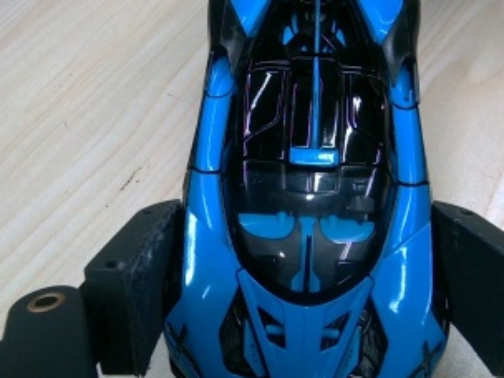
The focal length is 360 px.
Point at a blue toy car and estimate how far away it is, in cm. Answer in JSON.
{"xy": [305, 305], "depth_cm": 7.3}
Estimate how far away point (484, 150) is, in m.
0.12
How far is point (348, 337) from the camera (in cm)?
7.2
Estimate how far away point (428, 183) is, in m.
0.08
